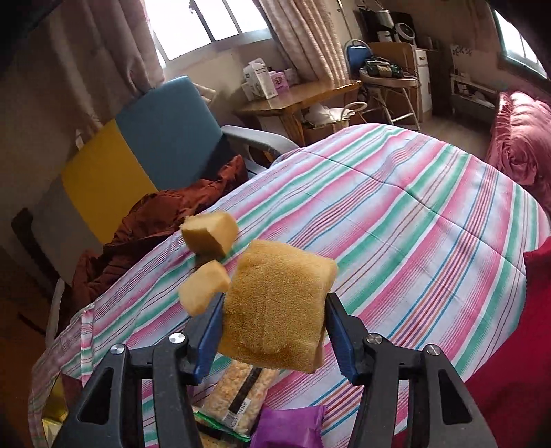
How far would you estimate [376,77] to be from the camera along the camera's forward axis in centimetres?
101.9

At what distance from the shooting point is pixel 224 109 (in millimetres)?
1045

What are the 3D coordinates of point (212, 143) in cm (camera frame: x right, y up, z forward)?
(-26.9, 42.8, 83.3)

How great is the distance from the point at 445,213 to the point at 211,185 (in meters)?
0.524

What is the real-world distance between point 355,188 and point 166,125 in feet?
2.675

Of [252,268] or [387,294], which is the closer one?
[252,268]

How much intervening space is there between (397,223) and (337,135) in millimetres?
316

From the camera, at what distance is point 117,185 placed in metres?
0.703

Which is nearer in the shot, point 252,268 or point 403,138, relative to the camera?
point 252,268

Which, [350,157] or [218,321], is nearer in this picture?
[218,321]

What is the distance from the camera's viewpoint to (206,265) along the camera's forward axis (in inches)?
10.54

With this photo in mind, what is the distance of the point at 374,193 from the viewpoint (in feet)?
0.973

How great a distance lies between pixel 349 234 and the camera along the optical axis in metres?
0.265

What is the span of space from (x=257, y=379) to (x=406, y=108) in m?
2.034

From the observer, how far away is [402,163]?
317 millimetres

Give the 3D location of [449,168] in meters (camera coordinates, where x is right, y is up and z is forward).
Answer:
(0.323, 0.133, 0.272)

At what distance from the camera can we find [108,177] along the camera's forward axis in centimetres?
67.2
